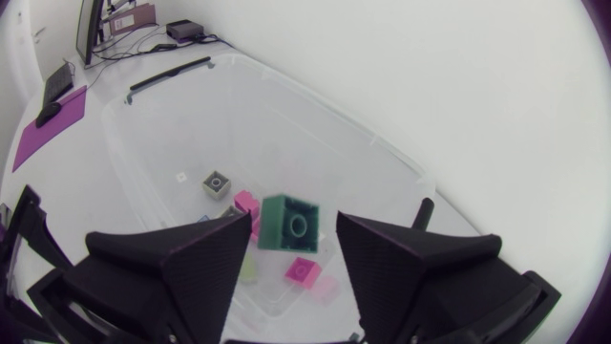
- Q: distance between pixel (220, 13) and pixel (280, 41)?
[a] 0.379 m
[b] 0.620 m
- [a]
- What is the true 3D distance from pixel (354, 311) to pixel (173, 204)?
[a] 0.053 m
[b] 0.094 m
[c] 0.167 m
[d] 0.299 m
- [d]
- Let me know the depth of pixel (280, 41).
[a] 1.144 m
[b] 0.127 m
[c] 0.549 m
[d] 0.264 m
- [c]
- How much deeper does pixel (173, 204) sit in the image than pixel (337, 299)?
[a] 0.025 m
[b] 0.046 m
- [b]
- Where along the depth axis is pixel (210, 31), counting from the camera?
[a] 1.184 m
[b] 0.781 m
- [b]
- Pick the nearer of pixel (220, 13) and pixel (449, 216).
[a] pixel (220, 13)
[b] pixel (449, 216)
- [b]
- What distance separates pixel (354, 311) from the camera?
[a] 0.363 m
[b] 0.228 m
- [b]
- Checking: how far is pixel (449, 216) from pixel (337, 299)?
[a] 0.296 m
[b] 0.100 m
[c] 0.144 m
[d] 0.206 m
- [a]
